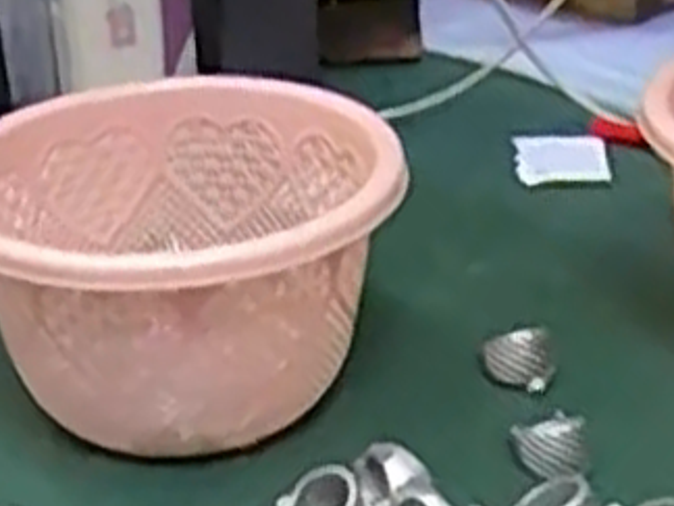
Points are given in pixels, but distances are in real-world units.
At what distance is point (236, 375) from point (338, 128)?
10.3 cm

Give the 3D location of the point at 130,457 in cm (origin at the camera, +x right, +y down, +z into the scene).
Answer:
(-6.8, 6.8, 49.0)

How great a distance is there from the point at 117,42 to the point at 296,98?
183 mm

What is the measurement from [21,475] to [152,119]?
5.44 inches

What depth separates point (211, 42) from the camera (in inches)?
28.95

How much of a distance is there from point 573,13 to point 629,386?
366 mm

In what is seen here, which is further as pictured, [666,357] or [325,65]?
[325,65]

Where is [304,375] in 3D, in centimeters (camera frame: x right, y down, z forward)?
(-1.1, 4.0, 48.7)

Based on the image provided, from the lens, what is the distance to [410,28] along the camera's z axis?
2.666ft

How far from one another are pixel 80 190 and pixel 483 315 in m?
0.154

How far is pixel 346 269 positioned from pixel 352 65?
35.3 centimetres

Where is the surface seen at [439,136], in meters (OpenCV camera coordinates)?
(0.048, -0.055, 0.712)

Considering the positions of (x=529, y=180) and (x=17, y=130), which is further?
(x=529, y=180)

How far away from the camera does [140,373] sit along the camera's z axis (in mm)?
457

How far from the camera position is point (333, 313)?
1.552 ft

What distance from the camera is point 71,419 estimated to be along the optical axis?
0.481 m

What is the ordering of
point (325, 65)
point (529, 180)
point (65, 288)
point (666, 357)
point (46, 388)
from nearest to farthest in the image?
point (65, 288) < point (46, 388) < point (666, 357) < point (529, 180) < point (325, 65)

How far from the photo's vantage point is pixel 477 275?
57.2 cm

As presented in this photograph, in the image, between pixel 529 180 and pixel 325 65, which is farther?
pixel 325 65

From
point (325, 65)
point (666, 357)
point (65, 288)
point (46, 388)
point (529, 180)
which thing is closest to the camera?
point (65, 288)

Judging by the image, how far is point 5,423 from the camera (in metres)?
0.512

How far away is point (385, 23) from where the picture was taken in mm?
799

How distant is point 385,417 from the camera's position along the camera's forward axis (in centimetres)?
51.3
